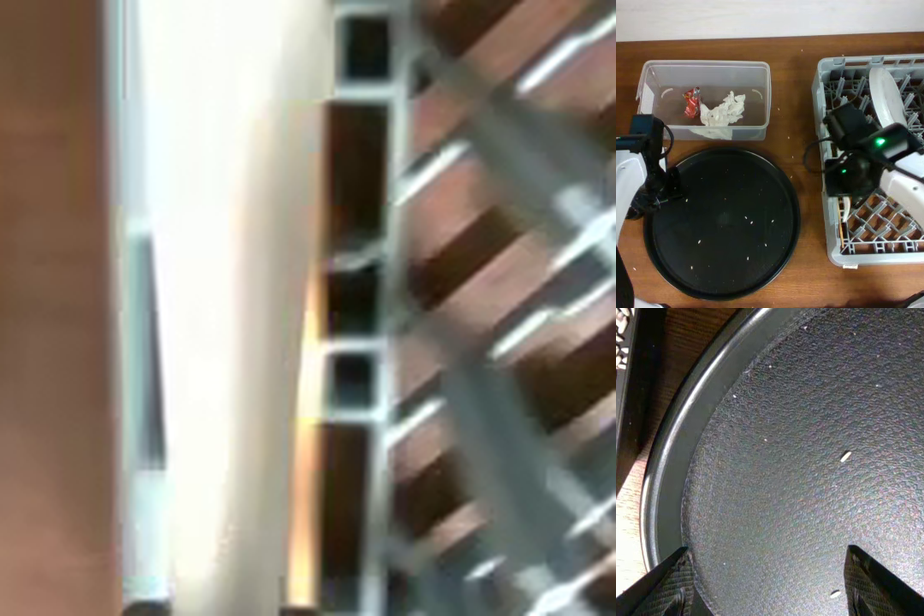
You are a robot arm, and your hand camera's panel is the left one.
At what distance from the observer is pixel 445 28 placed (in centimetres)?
20.9

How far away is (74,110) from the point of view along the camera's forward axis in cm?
22.1

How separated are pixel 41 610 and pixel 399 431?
10.4 centimetres

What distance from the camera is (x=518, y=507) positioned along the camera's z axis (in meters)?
0.18

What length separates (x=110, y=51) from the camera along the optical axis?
0.22 m

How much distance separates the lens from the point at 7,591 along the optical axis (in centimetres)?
26.2

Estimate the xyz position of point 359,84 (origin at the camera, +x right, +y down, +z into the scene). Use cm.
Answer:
(0.9, -4.2, 20.0)

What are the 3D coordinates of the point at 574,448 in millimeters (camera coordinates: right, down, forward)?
(58, 31, 242)

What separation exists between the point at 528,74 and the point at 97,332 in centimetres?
10.7

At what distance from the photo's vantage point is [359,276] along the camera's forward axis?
22.0cm

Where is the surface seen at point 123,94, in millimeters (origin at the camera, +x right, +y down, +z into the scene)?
(-39, -45, 220)

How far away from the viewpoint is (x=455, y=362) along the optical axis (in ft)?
0.72

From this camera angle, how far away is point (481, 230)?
225 mm

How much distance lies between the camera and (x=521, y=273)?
228mm

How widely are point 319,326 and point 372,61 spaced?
54 millimetres
